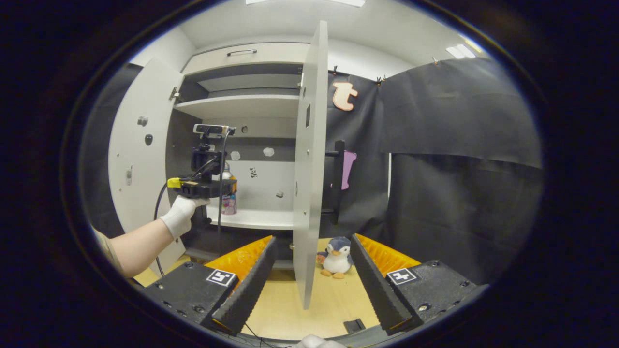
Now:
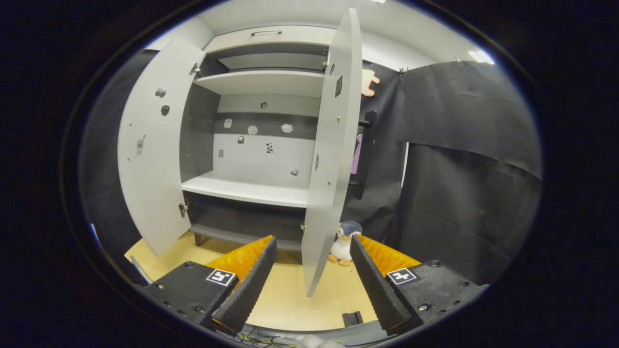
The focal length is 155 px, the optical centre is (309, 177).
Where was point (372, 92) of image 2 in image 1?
[351, 105]
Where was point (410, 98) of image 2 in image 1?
[389, 108]
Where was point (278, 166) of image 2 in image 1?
[263, 189]
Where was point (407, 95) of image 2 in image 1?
[385, 105]
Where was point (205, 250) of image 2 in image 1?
hidden
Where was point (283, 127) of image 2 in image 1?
[265, 151]
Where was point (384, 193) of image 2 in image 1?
[372, 204]
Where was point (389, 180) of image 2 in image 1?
[375, 191]
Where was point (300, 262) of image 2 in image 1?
[293, 278]
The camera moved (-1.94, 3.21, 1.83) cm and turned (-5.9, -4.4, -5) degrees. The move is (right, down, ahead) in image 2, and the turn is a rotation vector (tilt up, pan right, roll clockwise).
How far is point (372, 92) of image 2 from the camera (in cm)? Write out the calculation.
Same point in image 1: (351, 105)
Lens distortion: too large to triangulate
Depth ~ 86.0 cm
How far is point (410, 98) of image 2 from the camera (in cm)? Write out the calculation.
Same point in image 1: (389, 108)
Lens distortion: too large to triangulate
Depth ~ 77.7 cm
